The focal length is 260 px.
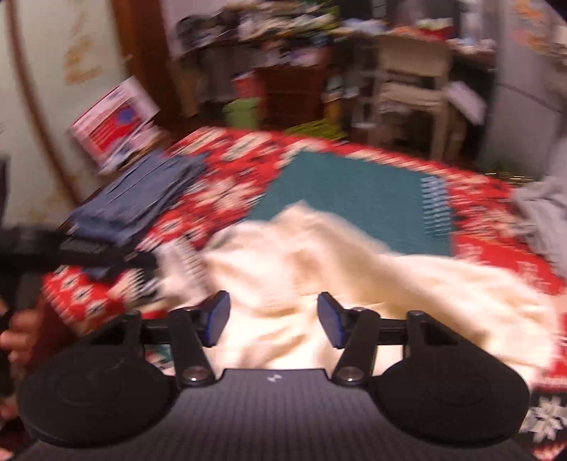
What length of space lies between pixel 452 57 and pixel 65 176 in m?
2.34

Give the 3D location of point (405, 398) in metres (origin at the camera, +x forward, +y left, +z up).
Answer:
(0.043, -0.028, -0.035)

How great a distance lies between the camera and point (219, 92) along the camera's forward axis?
2345 mm

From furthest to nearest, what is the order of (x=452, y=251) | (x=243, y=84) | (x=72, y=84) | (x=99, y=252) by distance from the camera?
(x=243, y=84)
(x=72, y=84)
(x=452, y=251)
(x=99, y=252)

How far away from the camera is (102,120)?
1.20m

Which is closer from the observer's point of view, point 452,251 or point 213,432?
point 213,432

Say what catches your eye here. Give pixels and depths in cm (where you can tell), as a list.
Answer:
- sweater (319, 262)
- shorts (142, 202): 39.5 cm
- mat (347, 192): 41.5 cm

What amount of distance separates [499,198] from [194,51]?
2.75 m

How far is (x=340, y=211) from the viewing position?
0.38 meters

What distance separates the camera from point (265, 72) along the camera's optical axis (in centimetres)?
167.1

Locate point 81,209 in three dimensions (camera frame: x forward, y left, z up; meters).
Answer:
(0.402, 0.365, 0.046)

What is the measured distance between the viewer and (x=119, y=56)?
122.5cm

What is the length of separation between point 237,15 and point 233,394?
231.4cm

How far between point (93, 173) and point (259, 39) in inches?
57.44

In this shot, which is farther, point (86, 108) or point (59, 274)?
point (86, 108)

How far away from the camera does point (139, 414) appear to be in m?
0.04

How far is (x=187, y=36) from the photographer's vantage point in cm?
179.4

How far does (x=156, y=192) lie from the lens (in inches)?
16.24
